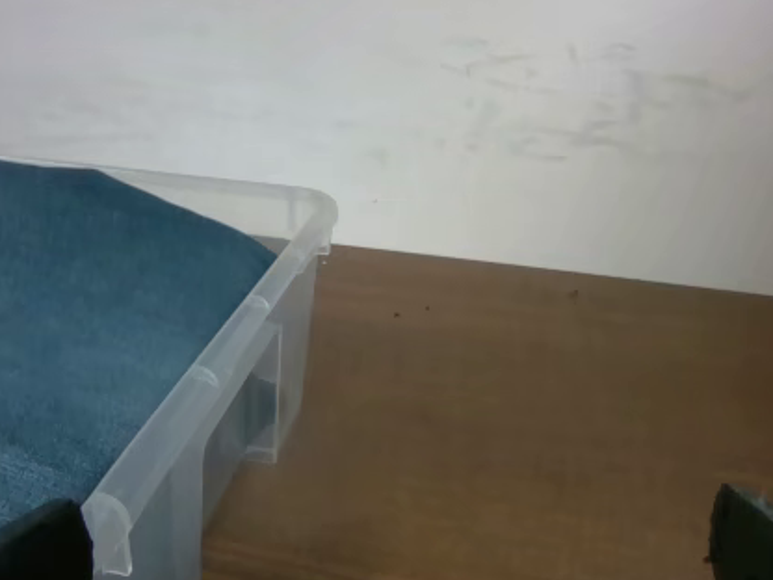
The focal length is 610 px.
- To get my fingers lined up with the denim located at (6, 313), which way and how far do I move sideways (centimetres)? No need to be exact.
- left: 17 cm
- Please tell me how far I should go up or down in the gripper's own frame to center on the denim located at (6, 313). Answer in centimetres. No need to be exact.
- down: 4 cm
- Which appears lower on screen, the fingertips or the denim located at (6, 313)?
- the fingertips
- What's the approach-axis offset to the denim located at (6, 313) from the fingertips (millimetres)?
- 170 mm
